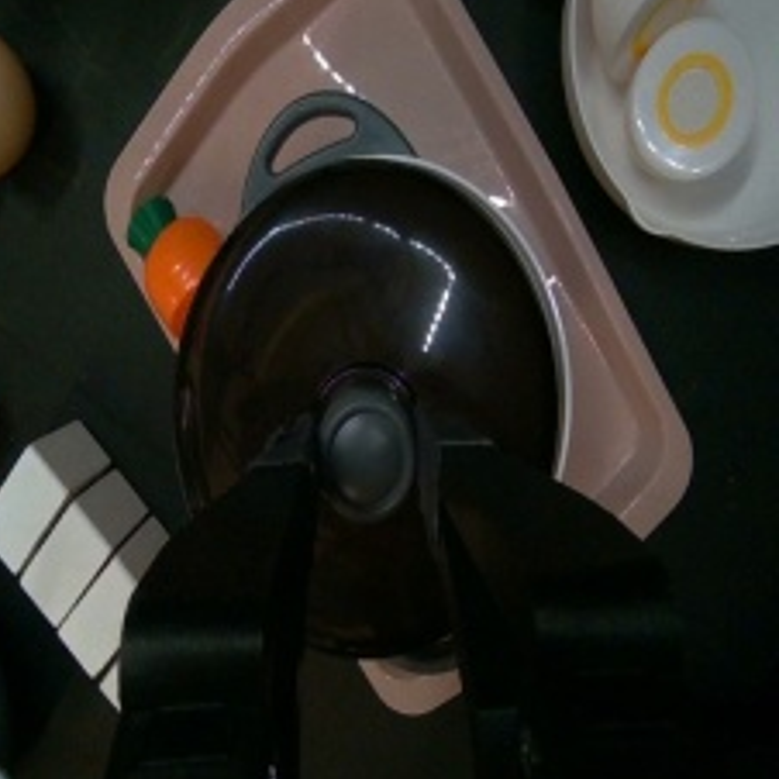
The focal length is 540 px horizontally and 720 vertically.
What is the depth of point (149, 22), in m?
0.235
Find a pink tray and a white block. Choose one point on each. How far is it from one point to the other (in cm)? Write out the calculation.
Pink tray: at (377, 18), depth ≈ 22.2 cm
White block: at (63, 463), depth ≈ 22.7 cm
Offset in the image plane ≈ 19.1 cm
Depth offset = 22.7 - 22.2 = 0.5 cm
Straight-line distance = sqrt(offset in the image plane^2 + depth offset^2) = sqrt(19.1^2 + 0.5^2) = 19.1 cm
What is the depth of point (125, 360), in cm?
24.9
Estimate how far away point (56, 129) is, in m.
0.245
